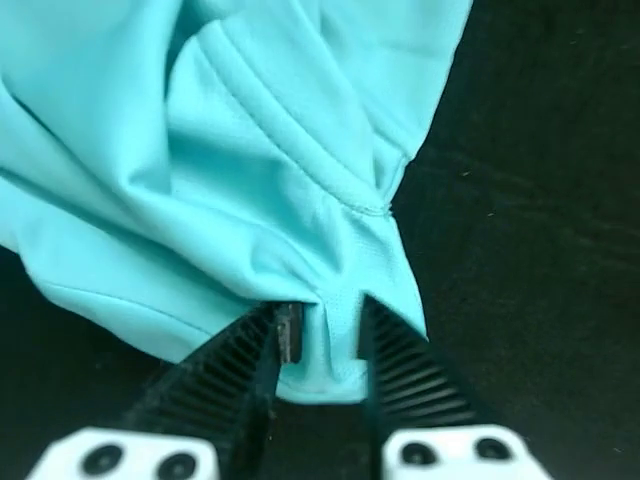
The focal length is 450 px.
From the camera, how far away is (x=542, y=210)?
0.171 m

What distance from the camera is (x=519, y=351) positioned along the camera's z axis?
185 millimetres

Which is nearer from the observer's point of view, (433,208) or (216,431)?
(216,431)

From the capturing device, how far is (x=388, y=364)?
100 mm

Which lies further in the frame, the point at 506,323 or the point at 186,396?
the point at 506,323

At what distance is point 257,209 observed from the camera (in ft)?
0.475

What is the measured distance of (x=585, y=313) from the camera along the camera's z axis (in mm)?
180

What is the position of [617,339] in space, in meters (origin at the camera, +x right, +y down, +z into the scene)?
(0.121, 0.042, 0.182)

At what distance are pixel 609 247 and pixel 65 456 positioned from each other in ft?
0.604

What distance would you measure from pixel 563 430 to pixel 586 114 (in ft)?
0.423

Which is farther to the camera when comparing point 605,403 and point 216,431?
point 605,403

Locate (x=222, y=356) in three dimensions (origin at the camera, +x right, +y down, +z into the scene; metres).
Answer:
(-0.021, 0.028, 0.103)

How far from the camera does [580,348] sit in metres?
0.184

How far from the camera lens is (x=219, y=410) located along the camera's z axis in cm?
8.9

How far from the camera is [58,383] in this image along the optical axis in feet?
0.641

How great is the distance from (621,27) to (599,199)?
59 millimetres

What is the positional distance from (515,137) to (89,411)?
205 millimetres

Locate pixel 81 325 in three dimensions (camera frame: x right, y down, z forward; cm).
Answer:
(-9.7, 3.8, 19.0)

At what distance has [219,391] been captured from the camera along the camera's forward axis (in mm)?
93

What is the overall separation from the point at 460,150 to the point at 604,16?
0.063m

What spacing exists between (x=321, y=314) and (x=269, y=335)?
25 millimetres
